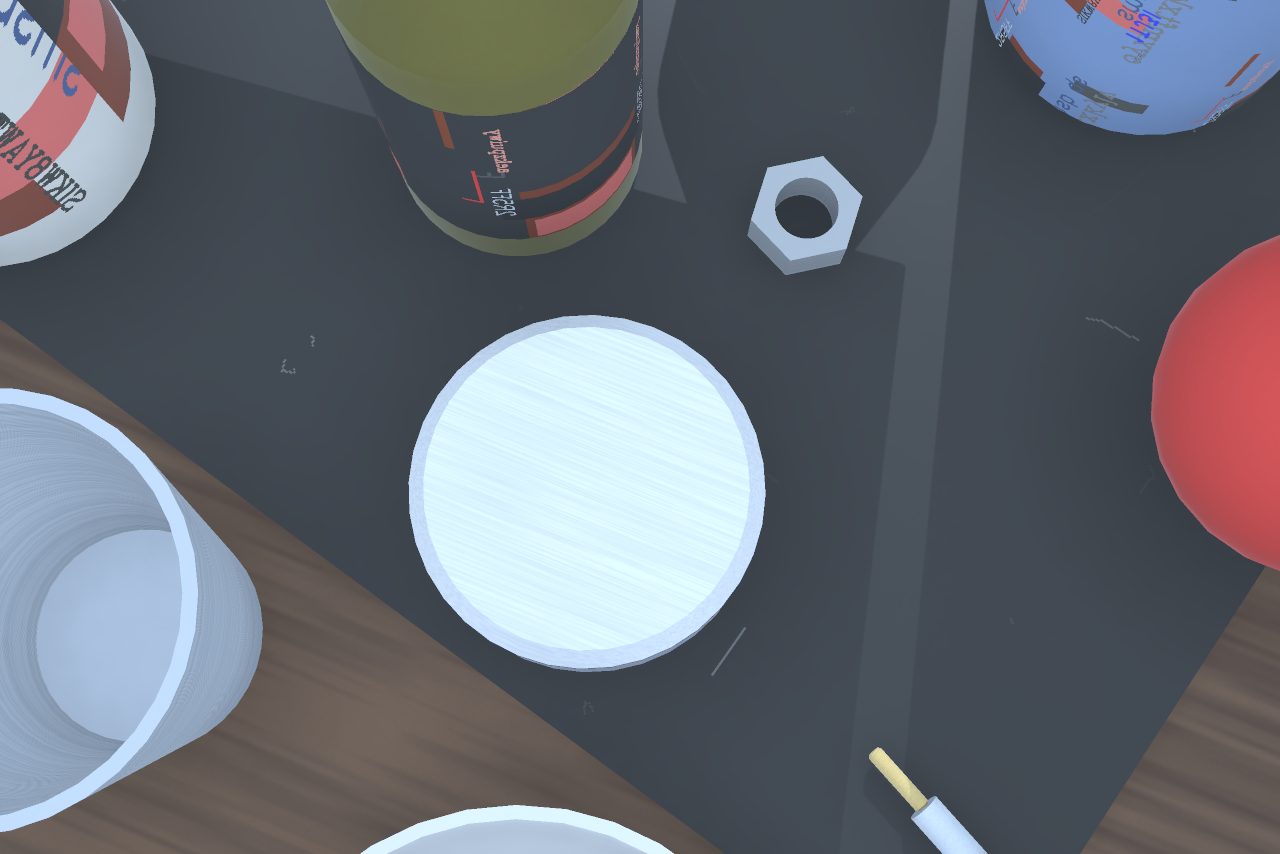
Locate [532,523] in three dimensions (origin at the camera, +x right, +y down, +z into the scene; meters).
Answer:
(-0.025, 0.023, 0.363)

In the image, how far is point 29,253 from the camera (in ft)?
1.31

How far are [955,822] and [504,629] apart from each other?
12.1 centimetres

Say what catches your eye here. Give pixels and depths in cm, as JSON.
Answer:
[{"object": "can", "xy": [587, 492], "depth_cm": 36.4}, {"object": "plug", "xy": [928, 811], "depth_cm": 37.7}]

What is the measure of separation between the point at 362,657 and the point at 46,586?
0.08 meters

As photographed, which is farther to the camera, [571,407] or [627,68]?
[571,407]

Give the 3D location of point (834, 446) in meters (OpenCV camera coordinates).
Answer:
(0.050, 0.005, 0.402)

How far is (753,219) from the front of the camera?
15.70 inches

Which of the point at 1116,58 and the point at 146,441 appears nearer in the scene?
the point at 1116,58

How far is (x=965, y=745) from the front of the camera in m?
0.39

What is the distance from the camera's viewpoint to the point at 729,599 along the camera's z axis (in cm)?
39.4

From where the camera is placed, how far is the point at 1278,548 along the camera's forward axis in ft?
1.14

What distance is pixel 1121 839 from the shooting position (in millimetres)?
386

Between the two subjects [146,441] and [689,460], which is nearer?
[689,460]

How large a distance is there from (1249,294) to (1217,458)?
3.7 cm

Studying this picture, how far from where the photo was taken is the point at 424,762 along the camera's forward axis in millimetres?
389

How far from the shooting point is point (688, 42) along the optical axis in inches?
16.63
